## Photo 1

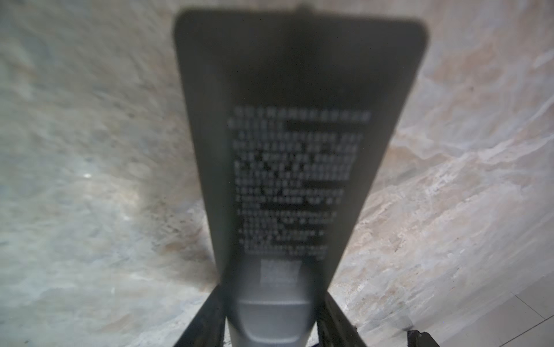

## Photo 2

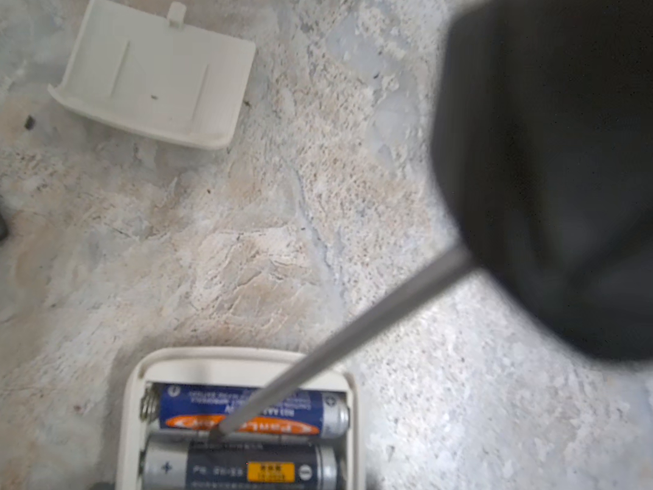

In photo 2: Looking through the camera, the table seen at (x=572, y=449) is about 12.0 cm away.
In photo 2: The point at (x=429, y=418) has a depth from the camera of 11.2 cm.
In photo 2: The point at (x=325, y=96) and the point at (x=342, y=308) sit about 5.8 cm from each other.
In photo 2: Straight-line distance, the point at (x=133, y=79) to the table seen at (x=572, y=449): 15.2 cm.
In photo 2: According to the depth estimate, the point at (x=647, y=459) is 12.5 cm from the camera.
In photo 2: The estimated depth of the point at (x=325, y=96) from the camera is 12.4 cm.
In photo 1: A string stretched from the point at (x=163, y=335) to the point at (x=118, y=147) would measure 10.0 cm.
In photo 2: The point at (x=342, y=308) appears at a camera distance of 11.2 cm.
